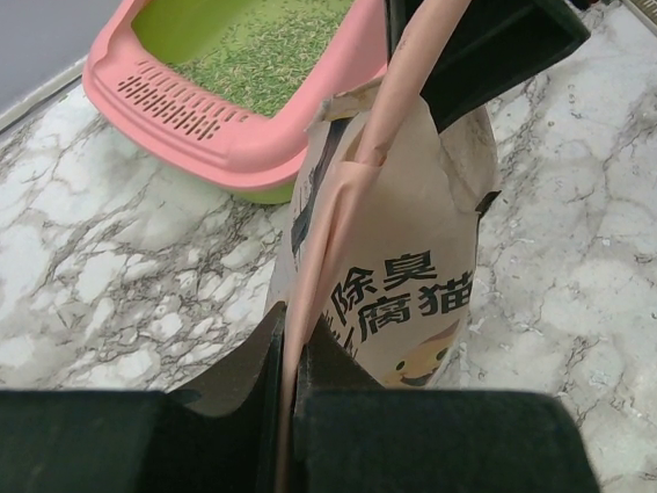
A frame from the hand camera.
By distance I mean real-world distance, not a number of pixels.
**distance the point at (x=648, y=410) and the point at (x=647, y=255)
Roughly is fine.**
Estimated: 12 centimeters.

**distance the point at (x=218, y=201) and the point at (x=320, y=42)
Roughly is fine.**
Estimated: 21 centimeters.

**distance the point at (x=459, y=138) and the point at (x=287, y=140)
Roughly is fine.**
Estimated: 18 centimeters.

